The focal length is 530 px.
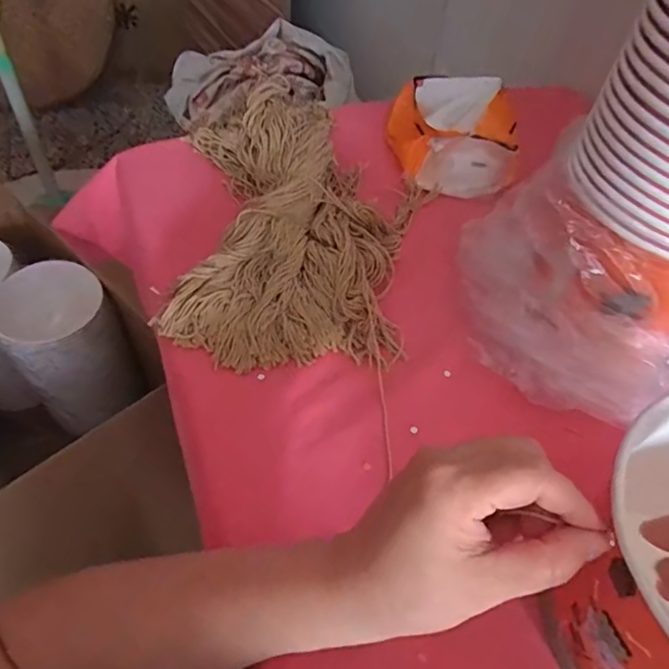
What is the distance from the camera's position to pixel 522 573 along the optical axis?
0.708 ft

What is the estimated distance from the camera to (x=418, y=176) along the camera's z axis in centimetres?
55.7

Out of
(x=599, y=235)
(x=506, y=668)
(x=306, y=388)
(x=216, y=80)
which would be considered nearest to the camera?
(x=506, y=668)

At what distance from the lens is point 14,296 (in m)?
0.80

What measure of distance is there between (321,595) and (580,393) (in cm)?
25.1

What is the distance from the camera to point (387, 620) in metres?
0.23

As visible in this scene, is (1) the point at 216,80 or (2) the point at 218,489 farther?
(1) the point at 216,80

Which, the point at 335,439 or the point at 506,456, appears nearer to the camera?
the point at 506,456

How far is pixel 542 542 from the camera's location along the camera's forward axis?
22.3cm

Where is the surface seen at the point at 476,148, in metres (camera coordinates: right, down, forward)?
(0.144, -0.190, 0.542)

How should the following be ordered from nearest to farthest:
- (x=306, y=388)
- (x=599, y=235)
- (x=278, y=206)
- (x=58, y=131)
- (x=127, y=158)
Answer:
(x=599, y=235) < (x=306, y=388) < (x=278, y=206) < (x=127, y=158) < (x=58, y=131)

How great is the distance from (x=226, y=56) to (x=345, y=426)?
42.04 inches

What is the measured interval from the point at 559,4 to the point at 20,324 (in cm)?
104.4

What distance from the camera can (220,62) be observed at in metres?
1.15

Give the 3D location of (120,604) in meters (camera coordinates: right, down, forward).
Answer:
(-0.107, 0.135, 0.266)

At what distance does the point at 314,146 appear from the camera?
0.51 metres

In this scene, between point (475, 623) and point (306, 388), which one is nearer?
point (475, 623)

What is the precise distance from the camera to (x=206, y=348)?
0.41m

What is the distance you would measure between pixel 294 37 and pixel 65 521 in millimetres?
965

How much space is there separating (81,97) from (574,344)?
7.182 ft

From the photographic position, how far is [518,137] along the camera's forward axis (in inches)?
21.37

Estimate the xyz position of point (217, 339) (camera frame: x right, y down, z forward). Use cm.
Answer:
(-9.0, 0.4, 41.0)

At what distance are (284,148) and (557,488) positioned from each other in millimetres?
397
